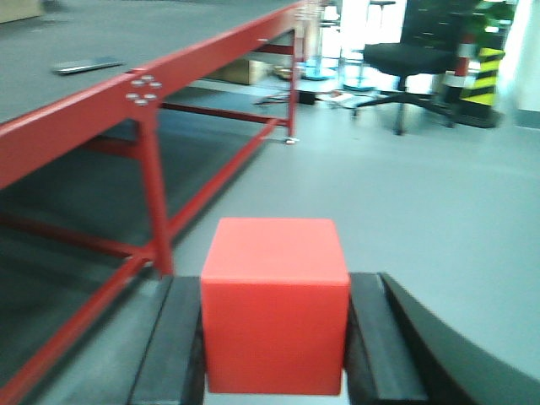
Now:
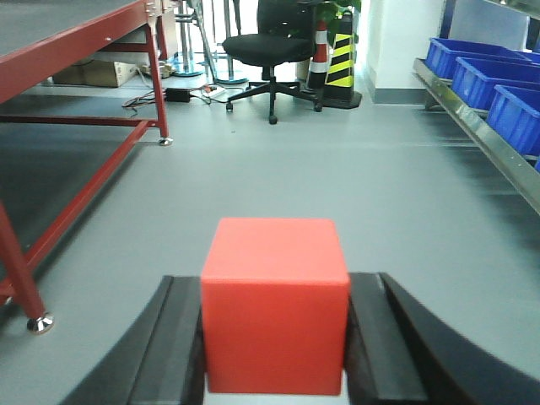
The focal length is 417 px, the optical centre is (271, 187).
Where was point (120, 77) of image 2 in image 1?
[252, 75]
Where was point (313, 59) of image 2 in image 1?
[451, 72]
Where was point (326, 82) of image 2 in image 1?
[462, 97]
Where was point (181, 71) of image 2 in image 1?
[310, 74]
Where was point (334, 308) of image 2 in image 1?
moved
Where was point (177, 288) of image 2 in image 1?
on the gripper
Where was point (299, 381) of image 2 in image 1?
moved
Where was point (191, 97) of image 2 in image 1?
[317, 100]
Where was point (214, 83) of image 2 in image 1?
[343, 89]
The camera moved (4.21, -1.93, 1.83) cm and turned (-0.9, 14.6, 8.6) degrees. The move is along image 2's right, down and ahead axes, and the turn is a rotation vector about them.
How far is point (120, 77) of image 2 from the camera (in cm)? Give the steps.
In image 1: (252, 75)
Lens distortion: small
With the camera's turn undone = (252, 75) rotated by (0.9, -14.6, -8.6) degrees = (123, 75)
Disparity in x = 123 - 120 = 3 px, too small to triangulate
Depth by eye ≈ 345.4 cm
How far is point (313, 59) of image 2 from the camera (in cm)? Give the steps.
In image 1: (451, 72)
Lens distortion: small
With the camera's turn undone = (451, 72) rotated by (0.9, -14.6, -8.6) degrees = (318, 56)
Disparity in x = 318 - 313 = 5 px, too small to triangulate
Depth by eye ≈ 319.0 cm
